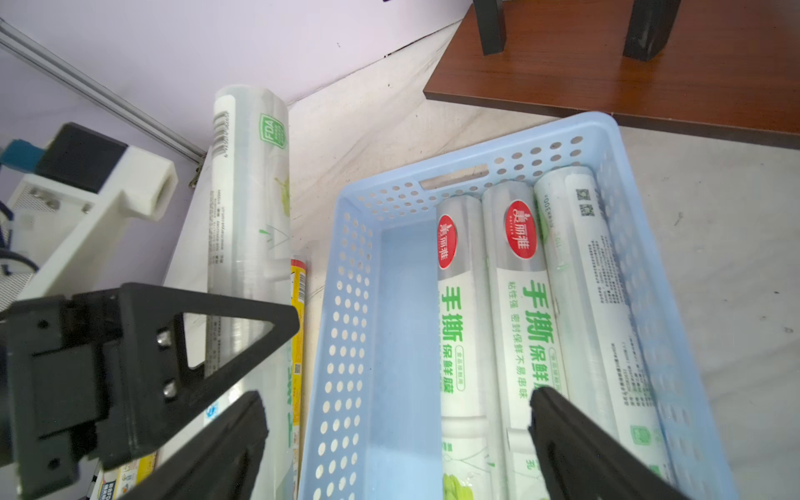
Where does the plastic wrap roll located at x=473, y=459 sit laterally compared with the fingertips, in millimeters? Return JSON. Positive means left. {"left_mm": -56}
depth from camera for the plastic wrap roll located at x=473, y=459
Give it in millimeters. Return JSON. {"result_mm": 205}
